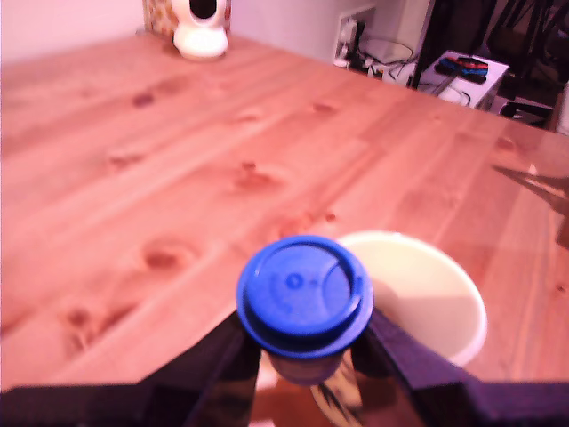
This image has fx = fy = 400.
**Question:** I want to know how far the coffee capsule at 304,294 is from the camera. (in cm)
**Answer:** The depth is 10.1 centimeters.

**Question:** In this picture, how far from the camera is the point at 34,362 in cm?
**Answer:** 23.7 centimeters.

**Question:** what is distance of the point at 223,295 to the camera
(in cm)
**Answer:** The camera is 28.6 centimeters from the point at 223,295.

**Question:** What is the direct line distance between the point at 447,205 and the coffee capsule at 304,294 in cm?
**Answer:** The distance is about 32.9 centimeters.

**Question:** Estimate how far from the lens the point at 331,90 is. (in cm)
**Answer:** I'd say 58.7 centimeters.

